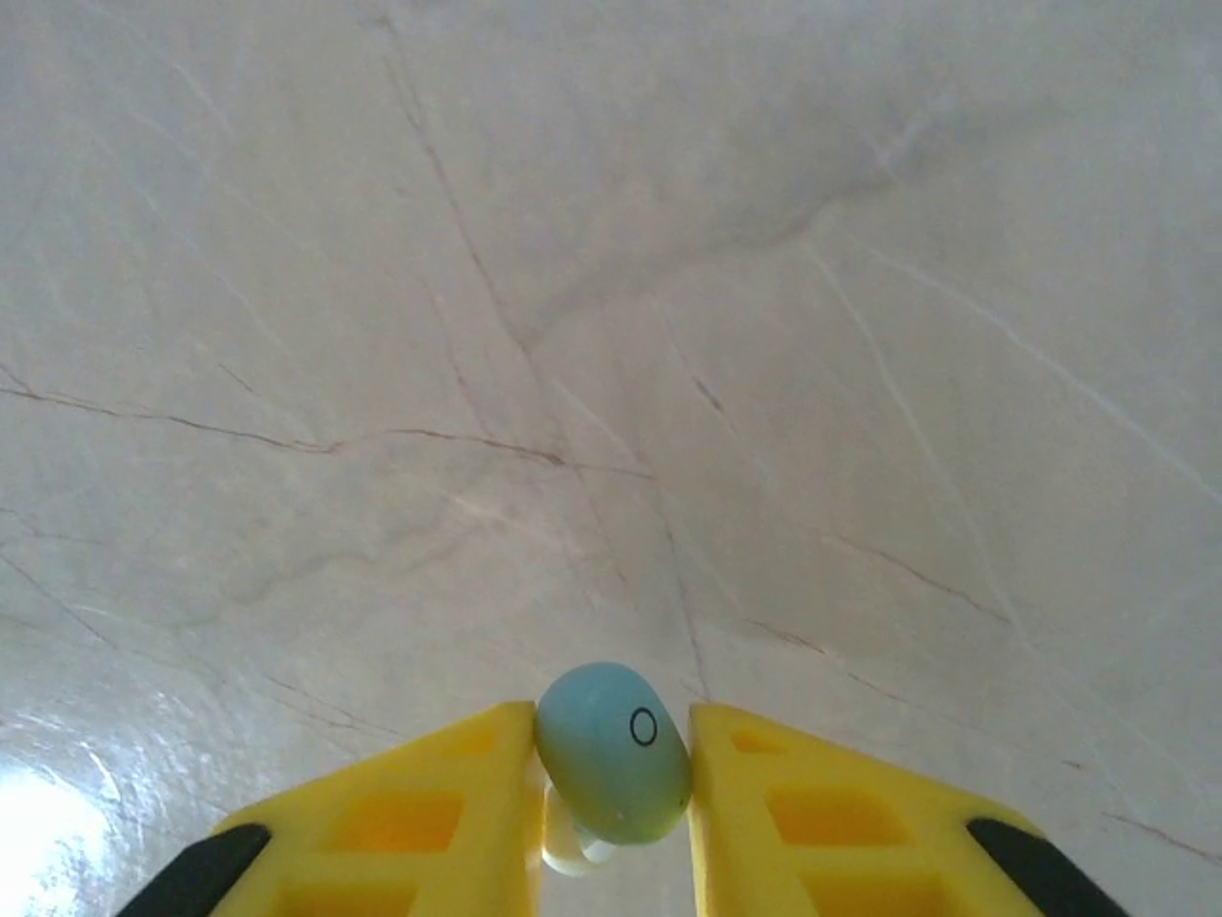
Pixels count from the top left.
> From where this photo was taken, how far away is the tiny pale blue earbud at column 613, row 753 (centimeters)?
8.2 cm
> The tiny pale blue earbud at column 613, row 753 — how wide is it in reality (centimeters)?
1.5 cm
